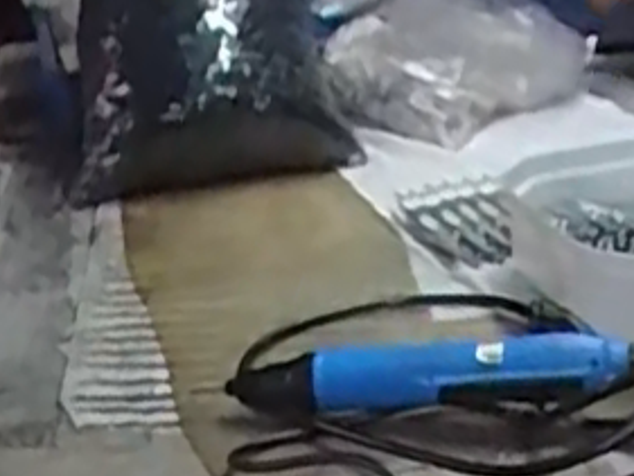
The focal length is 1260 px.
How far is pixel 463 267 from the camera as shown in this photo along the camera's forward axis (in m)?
0.92

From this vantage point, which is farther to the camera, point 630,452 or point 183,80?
point 183,80

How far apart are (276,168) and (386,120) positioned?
0.16 meters

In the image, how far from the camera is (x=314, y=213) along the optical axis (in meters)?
1.07

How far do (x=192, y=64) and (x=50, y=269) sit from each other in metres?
0.26

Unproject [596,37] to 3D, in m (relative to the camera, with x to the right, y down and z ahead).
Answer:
(0.327, -0.235, 1.536)

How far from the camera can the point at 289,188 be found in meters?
1.13

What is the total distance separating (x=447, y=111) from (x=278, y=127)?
0.544 ft

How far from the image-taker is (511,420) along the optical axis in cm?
69.3

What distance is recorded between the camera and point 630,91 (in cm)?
131.2

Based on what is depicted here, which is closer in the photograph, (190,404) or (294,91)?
(190,404)

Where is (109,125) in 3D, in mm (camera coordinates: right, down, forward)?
(-186, -101, 1133)

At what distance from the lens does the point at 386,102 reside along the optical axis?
126.6cm

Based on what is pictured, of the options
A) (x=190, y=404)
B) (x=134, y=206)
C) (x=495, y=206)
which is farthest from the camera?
(x=134, y=206)

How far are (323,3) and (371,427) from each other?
1.17 meters

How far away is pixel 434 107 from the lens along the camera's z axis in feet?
4.00

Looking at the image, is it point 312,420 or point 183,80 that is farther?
point 183,80

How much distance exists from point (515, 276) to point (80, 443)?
1.069 feet

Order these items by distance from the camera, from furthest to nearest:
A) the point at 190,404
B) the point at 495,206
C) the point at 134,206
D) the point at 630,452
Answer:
the point at 134,206 > the point at 495,206 > the point at 190,404 > the point at 630,452

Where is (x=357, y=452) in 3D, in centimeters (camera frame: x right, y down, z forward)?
(2.1, 11.3, 66.4)

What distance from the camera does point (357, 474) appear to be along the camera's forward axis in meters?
0.65

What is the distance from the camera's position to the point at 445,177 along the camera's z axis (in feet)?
3.64

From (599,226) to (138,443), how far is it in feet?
1.04
